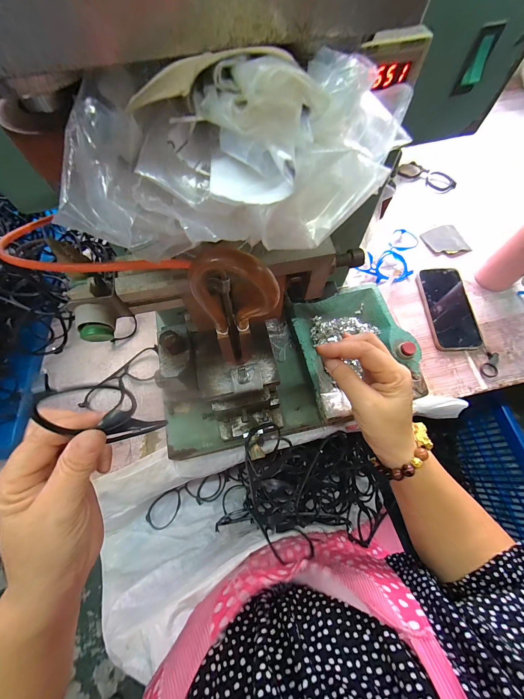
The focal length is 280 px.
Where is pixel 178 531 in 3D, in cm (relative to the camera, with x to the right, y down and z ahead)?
(-13.6, 29.9, 46.0)

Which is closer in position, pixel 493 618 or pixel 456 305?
pixel 493 618

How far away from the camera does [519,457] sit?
2.445 ft

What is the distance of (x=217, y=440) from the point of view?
0.38 metres

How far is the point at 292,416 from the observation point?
15.39 inches

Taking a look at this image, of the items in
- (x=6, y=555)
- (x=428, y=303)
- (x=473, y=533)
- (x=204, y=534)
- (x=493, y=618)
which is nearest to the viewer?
(x=6, y=555)

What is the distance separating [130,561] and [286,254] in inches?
21.43

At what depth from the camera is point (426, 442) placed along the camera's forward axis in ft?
0.90

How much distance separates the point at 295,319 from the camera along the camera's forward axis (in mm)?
419

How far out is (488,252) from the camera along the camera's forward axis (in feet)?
1.75

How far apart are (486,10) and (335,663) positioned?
0.42 meters

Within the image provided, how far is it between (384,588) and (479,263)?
1.843 feet

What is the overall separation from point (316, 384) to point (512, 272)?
0.42 m

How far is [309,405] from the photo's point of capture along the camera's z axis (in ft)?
1.30

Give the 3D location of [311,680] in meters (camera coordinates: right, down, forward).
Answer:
(0.033, 0.222, 0.188)

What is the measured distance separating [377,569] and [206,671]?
0.18 m

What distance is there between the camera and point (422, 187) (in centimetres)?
63.6

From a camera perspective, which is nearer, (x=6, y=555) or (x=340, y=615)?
(x=6, y=555)

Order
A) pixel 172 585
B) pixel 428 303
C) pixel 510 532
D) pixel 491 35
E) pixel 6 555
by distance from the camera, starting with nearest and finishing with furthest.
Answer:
pixel 491 35 < pixel 6 555 < pixel 172 585 < pixel 428 303 < pixel 510 532

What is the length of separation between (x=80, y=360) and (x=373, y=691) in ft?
1.71

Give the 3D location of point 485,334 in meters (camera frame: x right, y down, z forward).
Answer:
(0.387, -0.026, 0.486)

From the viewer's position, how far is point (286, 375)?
41.8cm

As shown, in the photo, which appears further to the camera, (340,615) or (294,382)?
(294,382)
